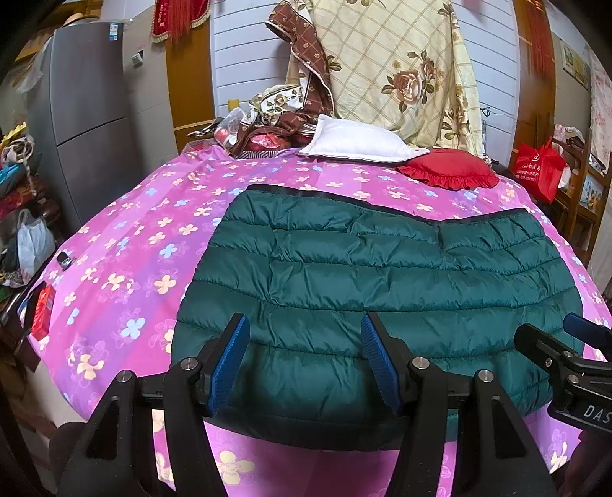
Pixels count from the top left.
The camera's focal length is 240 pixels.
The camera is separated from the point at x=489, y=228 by 22.4 centimetres.
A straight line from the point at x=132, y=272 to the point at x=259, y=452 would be 35.0 centimetres long.
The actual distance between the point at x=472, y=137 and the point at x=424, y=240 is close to 93.8 centimetres.
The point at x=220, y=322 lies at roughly 15.1 centimetres from the camera.
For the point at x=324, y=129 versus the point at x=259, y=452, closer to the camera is the point at x=259, y=452.
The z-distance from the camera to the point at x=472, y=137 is 73.4 centimetres.
